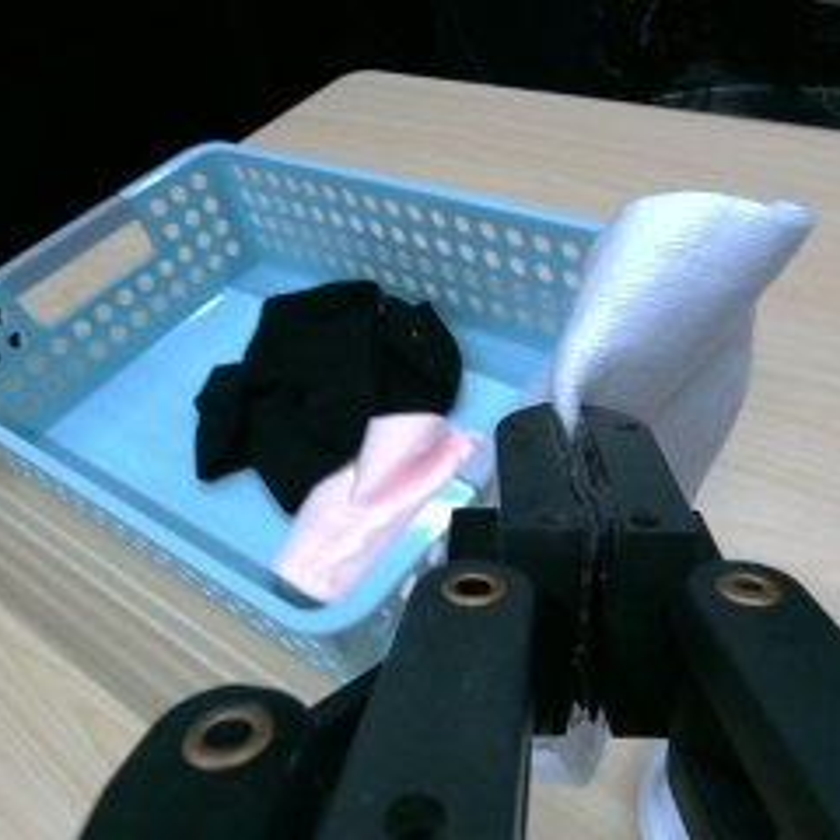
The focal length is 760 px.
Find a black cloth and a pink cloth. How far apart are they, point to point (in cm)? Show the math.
Black cloth: pixel (355, 358), depth ≈ 38.1 cm
Pink cloth: pixel (358, 509), depth ≈ 32.2 cm
Gap in the image plane ≈ 7.0 cm
Depth gap = 38.1 − 32.2 = 5.9 cm
Total distance = √(gap in the image plane² + depth gap²) = √(7.0² + 5.9²) = 9.2 cm
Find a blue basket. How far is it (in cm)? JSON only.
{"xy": [71, 386], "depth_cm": 41.5}
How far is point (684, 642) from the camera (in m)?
0.071
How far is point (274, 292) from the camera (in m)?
0.471
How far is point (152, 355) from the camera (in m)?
0.445
